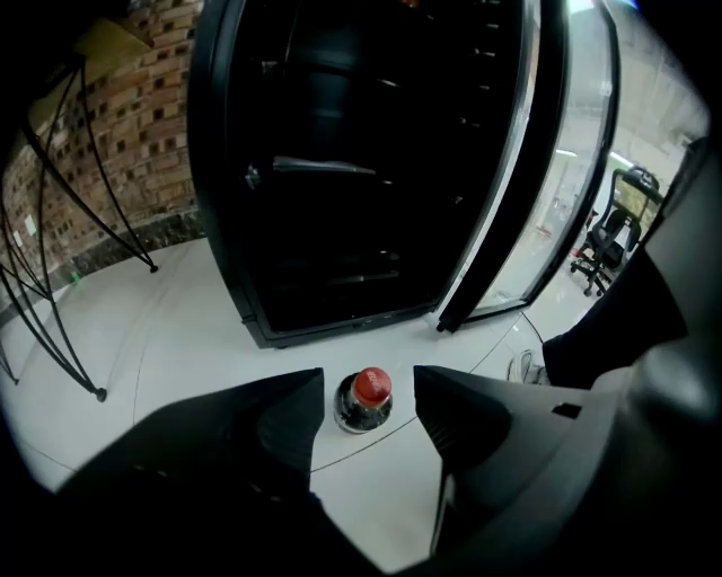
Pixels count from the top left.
[request] What's the distance from my viewpoint to point (475, 231)? Use a full sentence.
[reply] From the viewpoint of this photo, point (475, 231) is 246 mm away.
[request] Which is closest to the camera between point (300, 387) and point (213, 240)? Use a full sentence.
[reply] Of point (300, 387) and point (213, 240), the one in front from the camera's view is point (300, 387).
[request] Depth reading at point (481, 372)? Use a full sentence.
[reply] Point (481, 372) is at a depth of 311 mm.
[request] Estimate the camera's range to point (410, 402). Use a full sentence.
[reply] Point (410, 402) is at a depth of 263 mm.
[request] If you stretched a string from point (410, 402) straight to point (257, 385), how long would it be? Use a full sentence.
[reply] The distance from point (410, 402) to point (257, 385) is 299 mm.
[request] Figure out whether point (257, 385) or point (486, 211) is nearer the camera. Use a full sentence.
[reply] Comparing point (486, 211) with point (257, 385), the nearer to the camera is point (257, 385).
